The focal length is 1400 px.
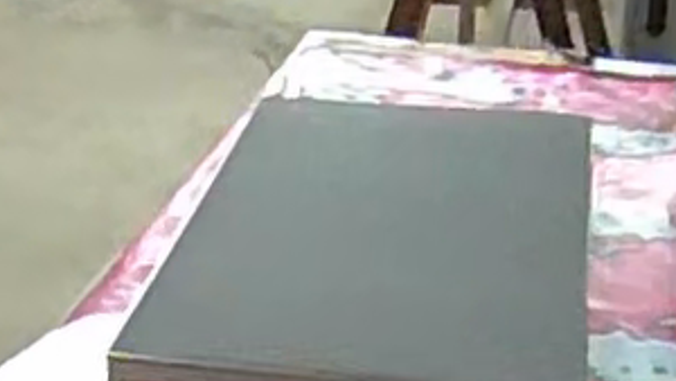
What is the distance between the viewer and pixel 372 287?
33.15 inches

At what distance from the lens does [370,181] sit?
941mm

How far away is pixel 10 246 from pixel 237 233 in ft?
5.869

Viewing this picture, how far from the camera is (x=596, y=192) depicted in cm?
99.9

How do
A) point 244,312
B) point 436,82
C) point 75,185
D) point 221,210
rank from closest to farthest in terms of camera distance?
1. point 244,312
2. point 221,210
3. point 436,82
4. point 75,185

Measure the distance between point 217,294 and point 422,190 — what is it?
183 millimetres

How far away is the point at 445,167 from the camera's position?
3.179 ft

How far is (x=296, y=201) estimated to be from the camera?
908mm

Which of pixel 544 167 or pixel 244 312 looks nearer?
pixel 244 312

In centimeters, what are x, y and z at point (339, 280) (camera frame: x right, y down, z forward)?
(0.1, 5.4, 84.3)

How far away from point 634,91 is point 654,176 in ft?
0.543

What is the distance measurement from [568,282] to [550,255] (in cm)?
2.8

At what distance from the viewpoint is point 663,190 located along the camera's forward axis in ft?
3.308

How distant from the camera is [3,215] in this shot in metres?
2.662

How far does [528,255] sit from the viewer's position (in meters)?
0.882

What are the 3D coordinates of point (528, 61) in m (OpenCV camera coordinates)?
(0.169, -0.114, 1.242)

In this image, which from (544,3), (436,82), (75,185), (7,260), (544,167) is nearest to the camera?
(544,167)

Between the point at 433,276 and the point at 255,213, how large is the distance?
122mm

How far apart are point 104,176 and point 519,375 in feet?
7.189

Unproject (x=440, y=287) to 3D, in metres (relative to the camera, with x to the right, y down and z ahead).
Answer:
(0.062, 0.058, 0.846)

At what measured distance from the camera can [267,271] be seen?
0.842 metres

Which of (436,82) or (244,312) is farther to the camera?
(436,82)

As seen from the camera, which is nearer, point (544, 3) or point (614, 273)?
point (614, 273)
